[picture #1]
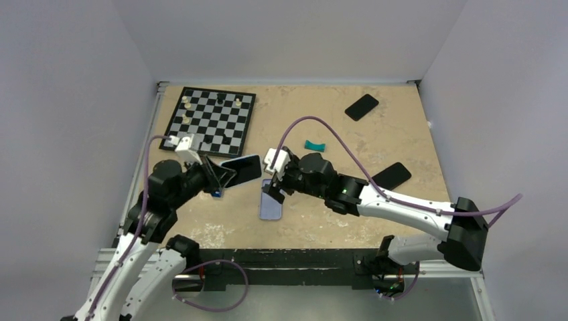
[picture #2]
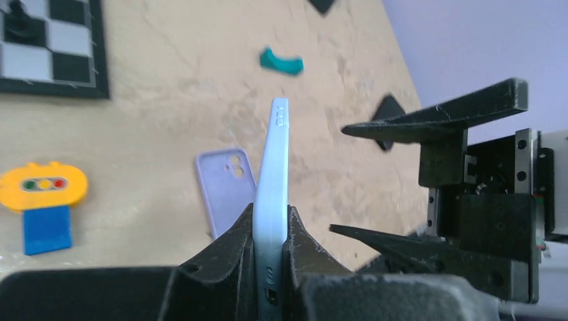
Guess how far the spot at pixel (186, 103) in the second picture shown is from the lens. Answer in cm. 39.1 centimetres
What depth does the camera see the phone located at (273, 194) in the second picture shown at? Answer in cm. 10.6 centimetres
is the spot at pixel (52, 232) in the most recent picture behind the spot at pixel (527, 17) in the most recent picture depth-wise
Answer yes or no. no
